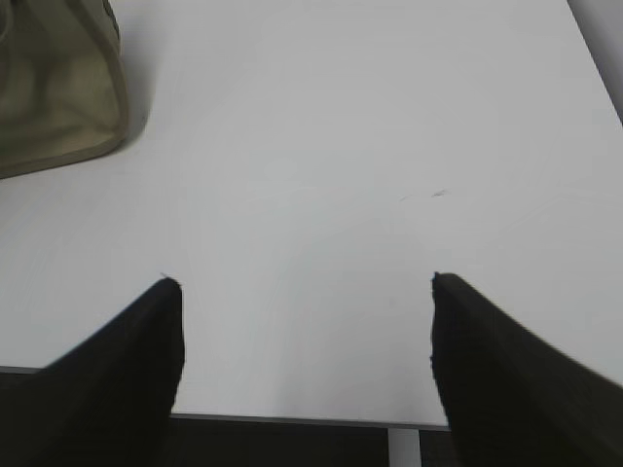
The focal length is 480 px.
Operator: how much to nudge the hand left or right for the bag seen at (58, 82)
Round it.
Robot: left: 21 centimeters
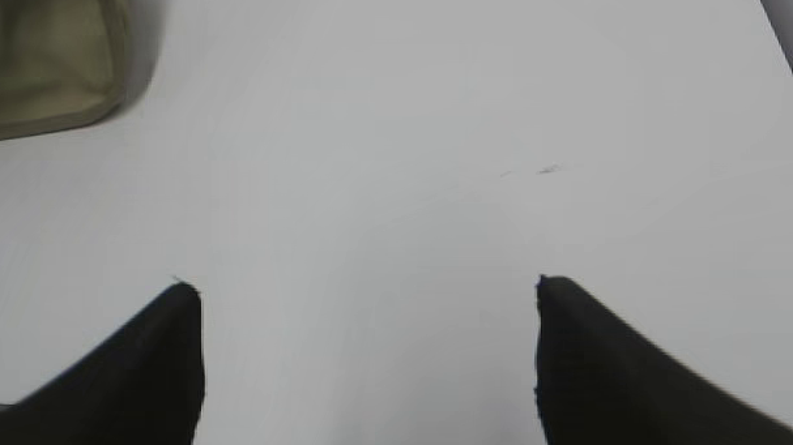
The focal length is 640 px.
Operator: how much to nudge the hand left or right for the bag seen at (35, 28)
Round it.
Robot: left: 21 centimeters
